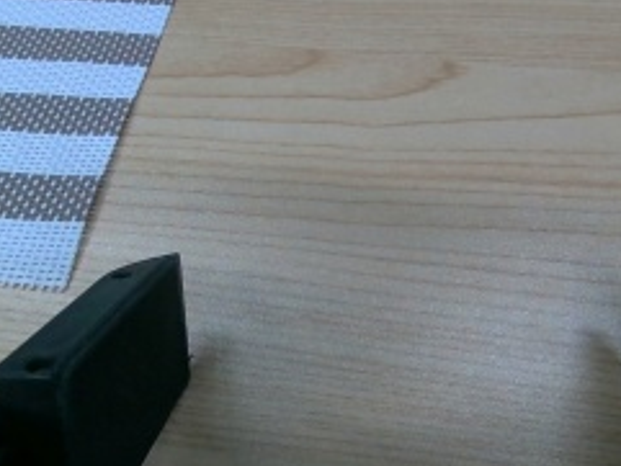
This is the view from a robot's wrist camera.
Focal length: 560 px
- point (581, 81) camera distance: 131 millimetres
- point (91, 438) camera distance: 64 millimetres
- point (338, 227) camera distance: 115 millimetres
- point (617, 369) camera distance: 96 millimetres
